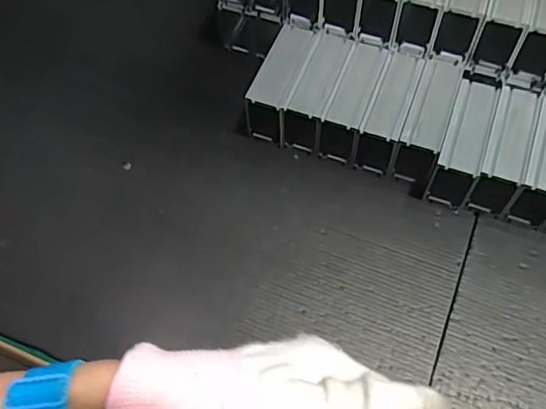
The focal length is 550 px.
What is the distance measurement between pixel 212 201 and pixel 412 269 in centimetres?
16.2

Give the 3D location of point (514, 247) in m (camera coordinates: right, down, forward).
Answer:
(0.182, 0.032, 0.414)

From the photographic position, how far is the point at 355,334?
385mm

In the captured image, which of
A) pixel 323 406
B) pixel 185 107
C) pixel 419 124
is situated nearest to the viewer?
pixel 323 406

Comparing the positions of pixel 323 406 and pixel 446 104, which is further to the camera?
pixel 446 104

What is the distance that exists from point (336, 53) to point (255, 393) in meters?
0.315

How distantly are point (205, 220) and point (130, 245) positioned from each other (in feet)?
0.193

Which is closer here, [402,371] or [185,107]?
[402,371]

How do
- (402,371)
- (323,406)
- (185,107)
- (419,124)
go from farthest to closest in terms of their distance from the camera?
(185,107) → (419,124) → (402,371) → (323,406)

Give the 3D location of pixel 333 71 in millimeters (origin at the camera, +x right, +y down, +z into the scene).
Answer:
(48, -105, 437)

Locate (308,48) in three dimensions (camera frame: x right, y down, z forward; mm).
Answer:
(29, -126, 448)

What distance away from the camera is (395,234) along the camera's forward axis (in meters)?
0.423

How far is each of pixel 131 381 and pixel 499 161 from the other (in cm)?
30.1

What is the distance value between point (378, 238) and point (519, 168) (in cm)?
11.2

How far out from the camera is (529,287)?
0.398m

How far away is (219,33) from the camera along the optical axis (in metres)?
0.508

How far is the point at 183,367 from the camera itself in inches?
8.20

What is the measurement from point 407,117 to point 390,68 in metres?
0.049

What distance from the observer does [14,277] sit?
0.411 m

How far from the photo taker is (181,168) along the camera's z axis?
0.453m

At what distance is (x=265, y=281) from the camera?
1.323 ft

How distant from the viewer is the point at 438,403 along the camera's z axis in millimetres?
195

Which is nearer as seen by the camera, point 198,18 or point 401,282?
point 401,282
